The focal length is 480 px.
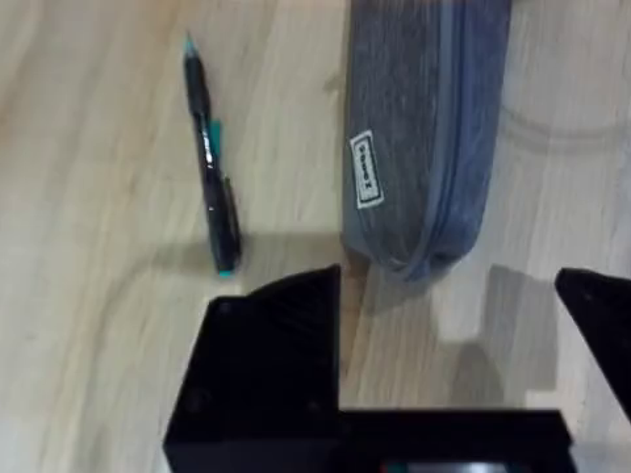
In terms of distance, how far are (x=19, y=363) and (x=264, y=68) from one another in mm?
220

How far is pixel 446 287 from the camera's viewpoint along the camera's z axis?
0.278 m

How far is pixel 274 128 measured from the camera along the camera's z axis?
29.0cm

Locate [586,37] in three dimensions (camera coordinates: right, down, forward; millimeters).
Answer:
(171, -126, 294)

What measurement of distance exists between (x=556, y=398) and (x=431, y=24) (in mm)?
217

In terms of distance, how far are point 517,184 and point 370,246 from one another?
0.113 meters

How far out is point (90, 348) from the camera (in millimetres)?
276

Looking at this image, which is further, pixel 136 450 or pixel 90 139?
pixel 90 139

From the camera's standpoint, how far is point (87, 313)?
0.915 ft

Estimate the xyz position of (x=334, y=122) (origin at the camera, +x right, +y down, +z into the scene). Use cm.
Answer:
(1.2, -6.9, 29.0)

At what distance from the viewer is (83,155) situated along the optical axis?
0.290m

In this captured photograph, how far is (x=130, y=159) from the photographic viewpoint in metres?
0.289

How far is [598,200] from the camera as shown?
283mm

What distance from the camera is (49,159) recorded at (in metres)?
0.290

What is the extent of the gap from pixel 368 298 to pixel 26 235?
20.0 centimetres

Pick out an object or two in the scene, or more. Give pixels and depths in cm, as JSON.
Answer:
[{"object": "bag", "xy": [409, 132], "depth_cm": 20.8}]

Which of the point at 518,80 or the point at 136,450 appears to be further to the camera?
the point at 518,80
